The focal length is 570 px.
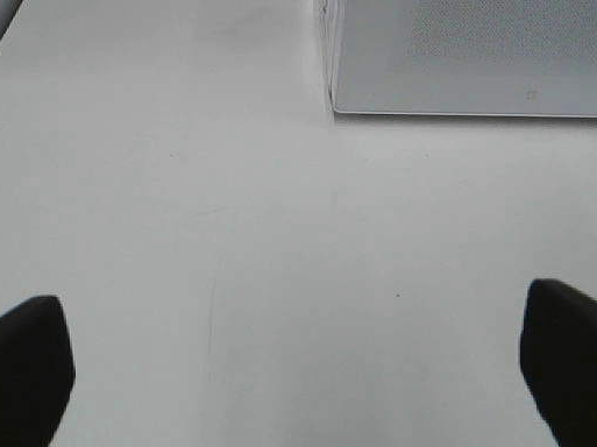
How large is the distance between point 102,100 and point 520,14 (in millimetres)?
378

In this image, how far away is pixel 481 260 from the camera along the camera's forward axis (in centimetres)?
44.0

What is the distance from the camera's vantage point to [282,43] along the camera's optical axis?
24.23 inches

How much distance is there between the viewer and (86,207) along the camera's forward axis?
1.519 feet

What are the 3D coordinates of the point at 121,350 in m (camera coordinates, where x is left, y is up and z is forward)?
(0.117, -0.084, 0.385)

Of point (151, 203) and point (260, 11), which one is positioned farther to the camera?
point (260, 11)

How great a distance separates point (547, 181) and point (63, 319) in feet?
1.511

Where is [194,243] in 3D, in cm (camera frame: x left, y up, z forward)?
(8.0, -1.6, 44.3)

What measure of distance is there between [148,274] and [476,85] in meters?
0.320

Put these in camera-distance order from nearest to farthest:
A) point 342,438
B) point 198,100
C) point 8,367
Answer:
point 8,367 → point 342,438 → point 198,100

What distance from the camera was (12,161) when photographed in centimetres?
49.4

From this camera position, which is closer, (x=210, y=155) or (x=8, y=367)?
(x=8, y=367)

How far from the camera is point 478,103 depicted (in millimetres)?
519

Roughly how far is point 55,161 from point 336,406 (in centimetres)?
31.6

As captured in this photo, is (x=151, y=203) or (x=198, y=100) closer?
(x=151, y=203)

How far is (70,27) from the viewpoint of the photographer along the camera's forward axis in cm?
62.6

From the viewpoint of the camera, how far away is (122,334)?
0.393 meters

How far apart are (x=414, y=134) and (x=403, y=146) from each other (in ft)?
0.067

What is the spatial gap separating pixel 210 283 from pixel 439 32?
269mm

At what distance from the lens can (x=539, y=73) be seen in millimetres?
495

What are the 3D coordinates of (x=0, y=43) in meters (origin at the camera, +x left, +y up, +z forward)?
(0.312, 0.188, 0.602)

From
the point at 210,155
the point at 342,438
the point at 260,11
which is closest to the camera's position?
the point at 342,438

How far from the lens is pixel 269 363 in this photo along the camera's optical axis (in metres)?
0.382
